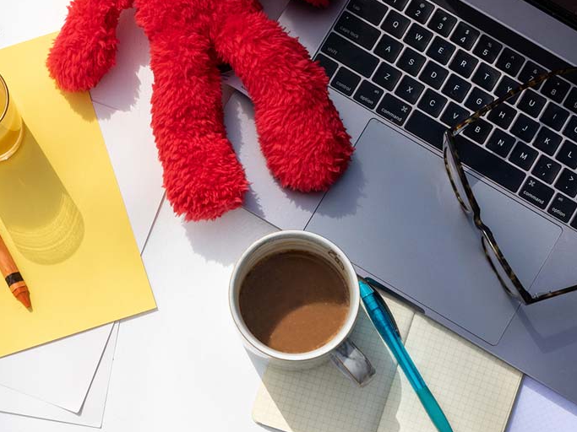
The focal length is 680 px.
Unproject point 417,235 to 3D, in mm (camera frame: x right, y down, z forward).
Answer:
(124, 19, 671)

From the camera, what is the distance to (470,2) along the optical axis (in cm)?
69

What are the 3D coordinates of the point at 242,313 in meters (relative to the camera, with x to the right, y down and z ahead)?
(-0.04, 0.09, 0.61)

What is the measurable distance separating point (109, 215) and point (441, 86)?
0.35 m

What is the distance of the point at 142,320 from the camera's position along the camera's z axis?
670mm

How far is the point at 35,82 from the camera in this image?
0.68m

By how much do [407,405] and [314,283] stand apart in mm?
159

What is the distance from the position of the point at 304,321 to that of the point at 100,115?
11.5 inches

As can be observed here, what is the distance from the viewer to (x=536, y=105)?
27.0 inches

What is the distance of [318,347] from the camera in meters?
0.62

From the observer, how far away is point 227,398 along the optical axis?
67 cm

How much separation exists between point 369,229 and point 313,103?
133 mm

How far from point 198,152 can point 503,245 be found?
12.0 inches

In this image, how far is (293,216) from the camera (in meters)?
0.66

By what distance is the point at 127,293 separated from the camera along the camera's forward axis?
67cm

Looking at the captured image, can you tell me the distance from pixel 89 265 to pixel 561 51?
0.51 metres

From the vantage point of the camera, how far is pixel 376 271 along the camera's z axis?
67 cm

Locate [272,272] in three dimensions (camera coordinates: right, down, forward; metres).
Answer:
(-0.02, 0.05, 0.63)
